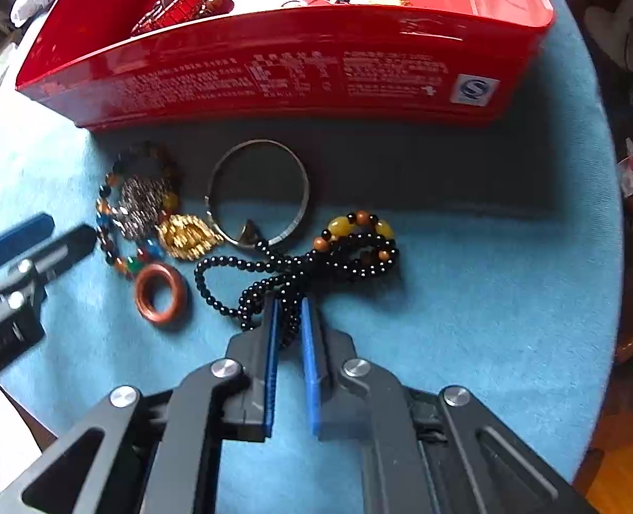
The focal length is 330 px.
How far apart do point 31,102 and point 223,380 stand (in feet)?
1.054

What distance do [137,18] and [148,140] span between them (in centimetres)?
12.3

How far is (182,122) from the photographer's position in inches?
5.92

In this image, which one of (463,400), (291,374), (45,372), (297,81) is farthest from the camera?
(45,372)

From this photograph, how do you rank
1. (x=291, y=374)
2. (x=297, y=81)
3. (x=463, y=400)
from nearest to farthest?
(x=463, y=400), (x=297, y=81), (x=291, y=374)

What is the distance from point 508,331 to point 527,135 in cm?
8.7

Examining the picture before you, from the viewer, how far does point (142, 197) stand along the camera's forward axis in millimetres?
146

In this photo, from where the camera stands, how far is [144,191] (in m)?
0.146

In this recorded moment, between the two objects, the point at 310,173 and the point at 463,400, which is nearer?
the point at 463,400

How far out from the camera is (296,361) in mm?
132

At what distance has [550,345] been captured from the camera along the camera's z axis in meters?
0.112

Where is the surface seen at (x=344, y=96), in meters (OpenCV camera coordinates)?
(0.012, -0.063, 0.117)

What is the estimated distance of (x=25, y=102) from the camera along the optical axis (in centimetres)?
19.3

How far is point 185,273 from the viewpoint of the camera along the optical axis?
0.472 ft

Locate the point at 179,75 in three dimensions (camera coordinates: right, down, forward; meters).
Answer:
(-0.054, -0.071, 0.106)

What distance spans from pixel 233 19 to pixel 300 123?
0.067 m

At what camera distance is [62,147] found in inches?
6.74

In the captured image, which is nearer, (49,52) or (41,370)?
(49,52)

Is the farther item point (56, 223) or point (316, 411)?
point (56, 223)

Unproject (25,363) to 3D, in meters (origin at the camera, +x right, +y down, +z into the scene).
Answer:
(-0.223, 0.092, 0.167)

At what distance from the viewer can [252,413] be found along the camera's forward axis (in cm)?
6.9

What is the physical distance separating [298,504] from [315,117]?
18.5 cm

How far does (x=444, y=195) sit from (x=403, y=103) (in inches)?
1.62
